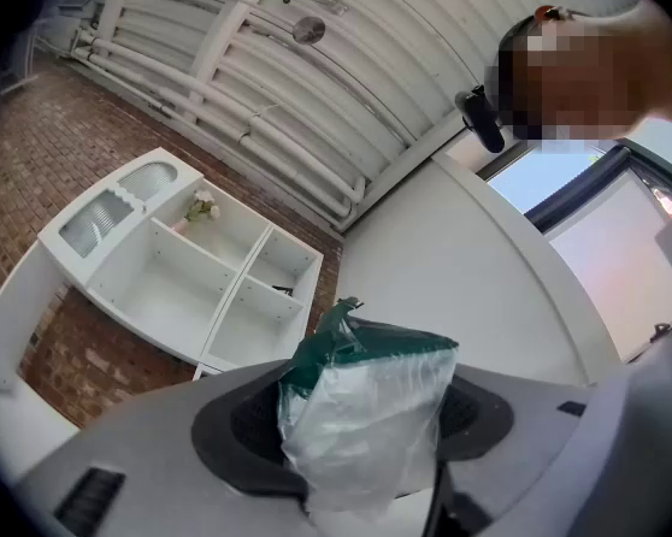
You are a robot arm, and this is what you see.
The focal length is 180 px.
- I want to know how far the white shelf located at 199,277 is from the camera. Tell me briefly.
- The camera is 0.692 m from the white shelf located at 199,277.
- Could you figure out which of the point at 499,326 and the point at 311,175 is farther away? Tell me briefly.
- Looks like the point at 311,175.
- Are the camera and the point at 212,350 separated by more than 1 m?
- no
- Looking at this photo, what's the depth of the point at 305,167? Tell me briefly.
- Around 1.424 m.
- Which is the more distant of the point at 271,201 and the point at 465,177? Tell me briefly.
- I'd go with the point at 271,201.
